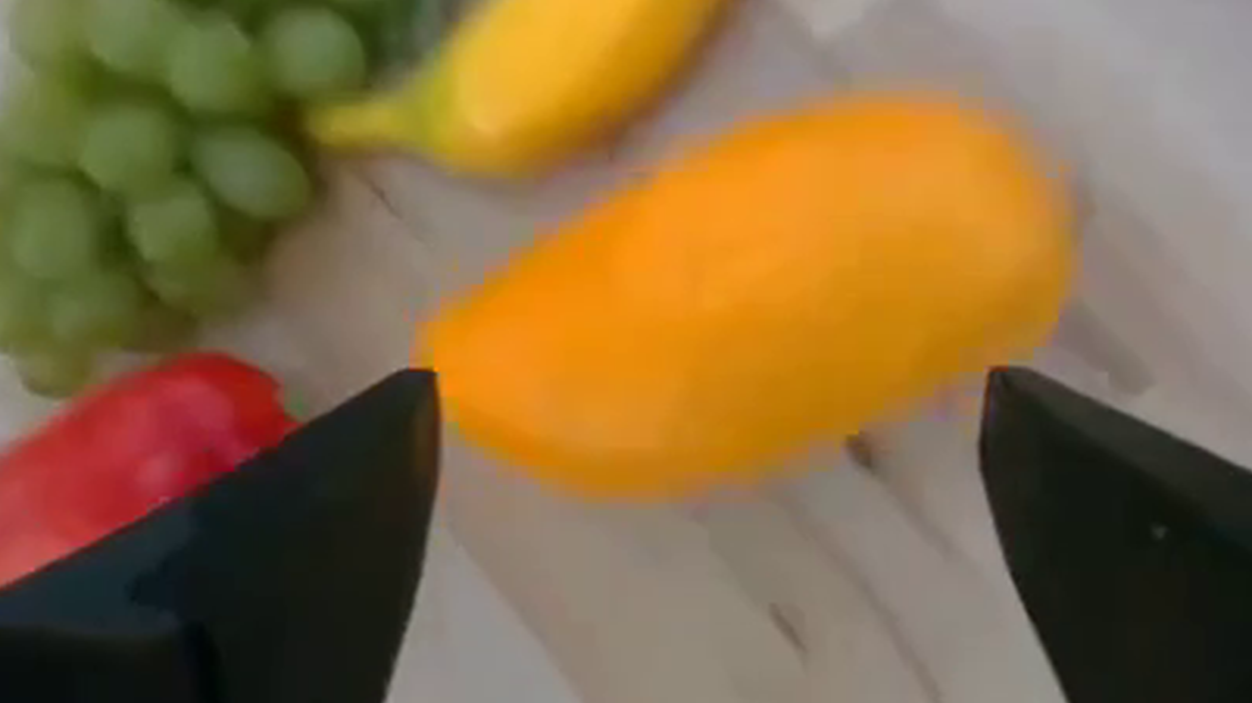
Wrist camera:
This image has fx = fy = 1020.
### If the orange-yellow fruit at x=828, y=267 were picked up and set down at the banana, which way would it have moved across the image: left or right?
Left

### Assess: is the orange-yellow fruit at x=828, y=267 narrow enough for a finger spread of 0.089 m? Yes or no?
Yes

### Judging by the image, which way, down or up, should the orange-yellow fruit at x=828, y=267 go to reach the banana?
Up

